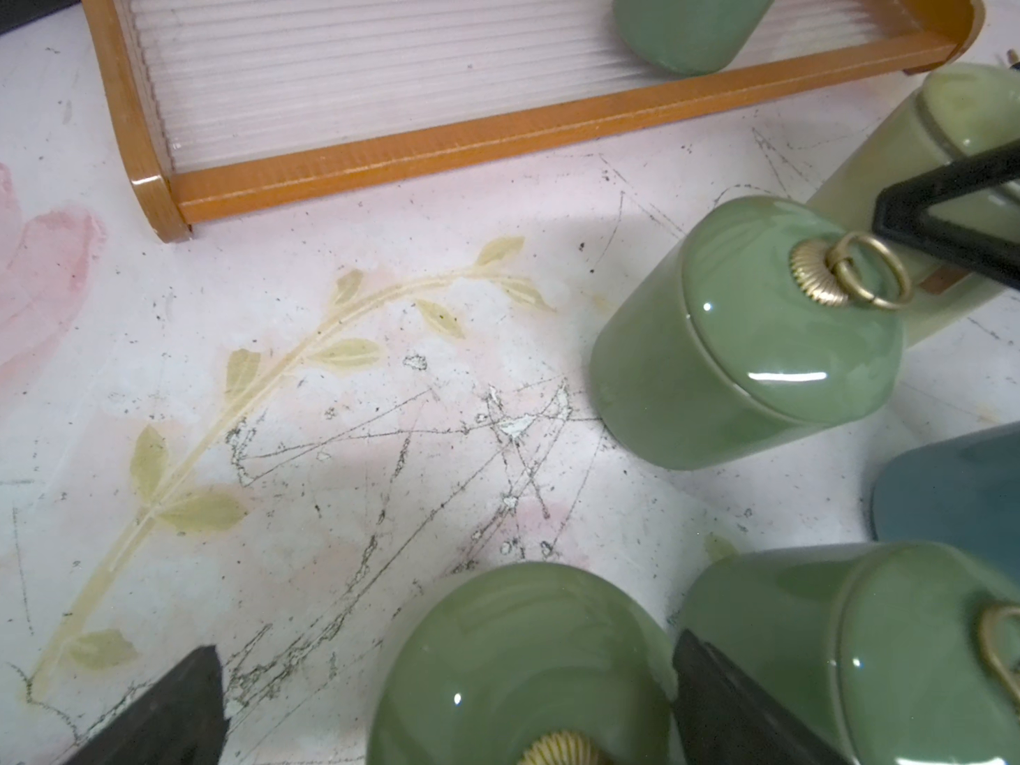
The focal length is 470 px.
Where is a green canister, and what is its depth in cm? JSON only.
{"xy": [752, 344], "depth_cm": 13.4}
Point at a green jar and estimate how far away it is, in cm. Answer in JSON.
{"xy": [850, 626], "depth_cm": 11.2}
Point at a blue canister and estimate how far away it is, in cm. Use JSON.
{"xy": [944, 498], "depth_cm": 18.5}
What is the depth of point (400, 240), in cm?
22.0
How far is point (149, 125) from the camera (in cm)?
17.3
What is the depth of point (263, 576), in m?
0.169
